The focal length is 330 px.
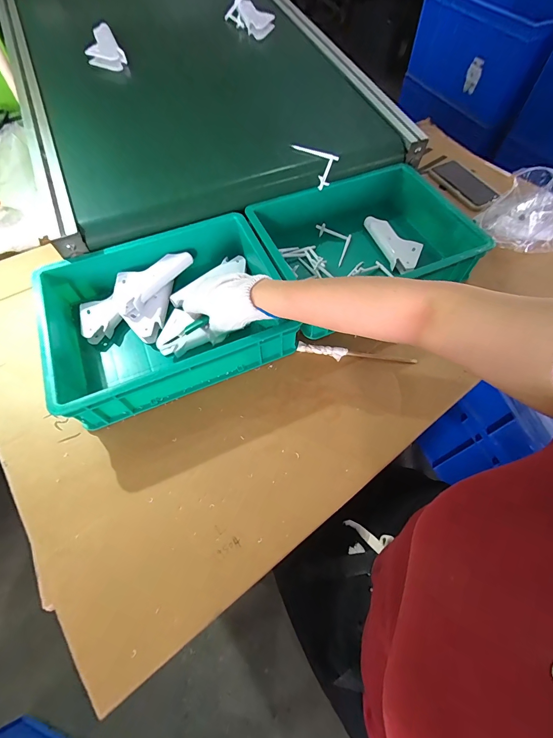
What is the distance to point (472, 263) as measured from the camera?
528 mm

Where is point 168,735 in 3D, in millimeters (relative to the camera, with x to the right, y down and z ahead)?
(-277, 944, 870)

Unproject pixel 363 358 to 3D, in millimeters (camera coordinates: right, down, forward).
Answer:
(138, -17, 521)

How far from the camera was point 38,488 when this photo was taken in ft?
1.41

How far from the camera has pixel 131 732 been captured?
86.0 cm

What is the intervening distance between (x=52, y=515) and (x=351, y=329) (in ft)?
1.41

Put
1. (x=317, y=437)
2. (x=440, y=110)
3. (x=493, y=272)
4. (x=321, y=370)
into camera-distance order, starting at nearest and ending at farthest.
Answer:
1. (x=317, y=437)
2. (x=321, y=370)
3. (x=493, y=272)
4. (x=440, y=110)

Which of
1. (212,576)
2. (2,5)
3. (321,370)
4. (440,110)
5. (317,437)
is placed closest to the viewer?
(212,576)

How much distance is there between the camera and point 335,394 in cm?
49.8

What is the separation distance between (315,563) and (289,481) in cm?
15.0

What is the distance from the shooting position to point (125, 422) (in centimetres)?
47.8

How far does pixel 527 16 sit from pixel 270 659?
8.333ft

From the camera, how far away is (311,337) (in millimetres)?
536

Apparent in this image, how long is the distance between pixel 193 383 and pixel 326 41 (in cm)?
82.1

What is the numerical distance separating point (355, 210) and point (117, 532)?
2.150 ft

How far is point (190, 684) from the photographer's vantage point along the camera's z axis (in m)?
0.93

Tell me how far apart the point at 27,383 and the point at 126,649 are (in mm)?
380

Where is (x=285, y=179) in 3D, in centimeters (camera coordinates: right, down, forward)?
(1.7, -33.5, 58.9)

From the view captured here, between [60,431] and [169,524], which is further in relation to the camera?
[60,431]

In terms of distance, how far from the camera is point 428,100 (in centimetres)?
179.5

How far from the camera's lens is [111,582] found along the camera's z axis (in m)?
0.39

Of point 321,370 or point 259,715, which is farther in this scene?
point 259,715

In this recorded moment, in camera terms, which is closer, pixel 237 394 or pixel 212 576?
pixel 212 576
